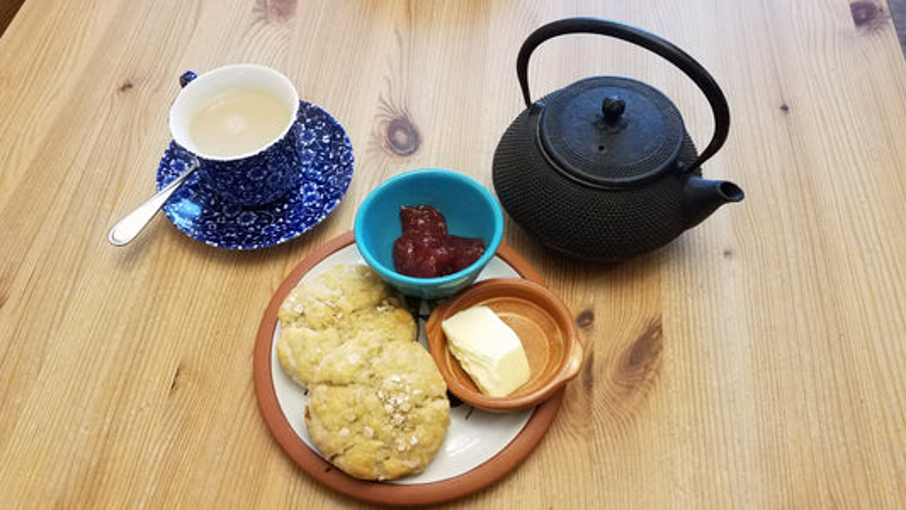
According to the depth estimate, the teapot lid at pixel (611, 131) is 57 cm from the camera.
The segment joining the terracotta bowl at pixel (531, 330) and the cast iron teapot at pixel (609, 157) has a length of 12 cm.
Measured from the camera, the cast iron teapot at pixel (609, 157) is 57 cm away.
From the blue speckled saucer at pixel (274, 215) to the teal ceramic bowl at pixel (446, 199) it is 13 cm.
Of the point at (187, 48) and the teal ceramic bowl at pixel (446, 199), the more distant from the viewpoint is the point at (187, 48).
